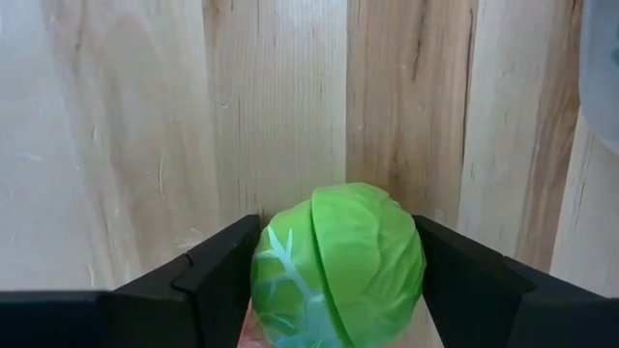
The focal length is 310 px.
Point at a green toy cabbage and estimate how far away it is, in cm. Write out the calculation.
Pixel: (338, 265)
Endpoints: (251, 265), (425, 265)
Apparent size = 425 - 251 = 174 px
True size ~ 4.8 cm
Distance = focal length * true size / apparent size = 310 * 4.8 / 174 = 8.6 cm
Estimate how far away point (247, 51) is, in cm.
9.4
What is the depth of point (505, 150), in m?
0.112
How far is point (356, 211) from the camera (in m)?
0.084
